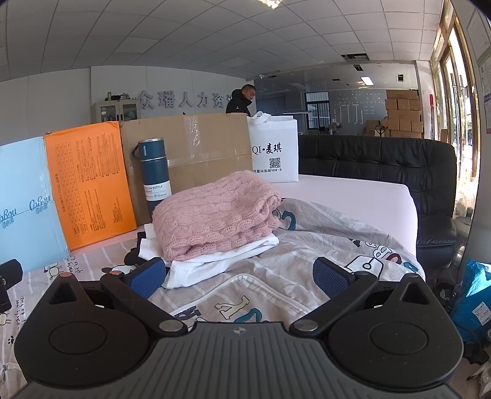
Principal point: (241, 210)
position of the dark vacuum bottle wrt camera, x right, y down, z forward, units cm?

(-19.4, -10.8, 49.4)

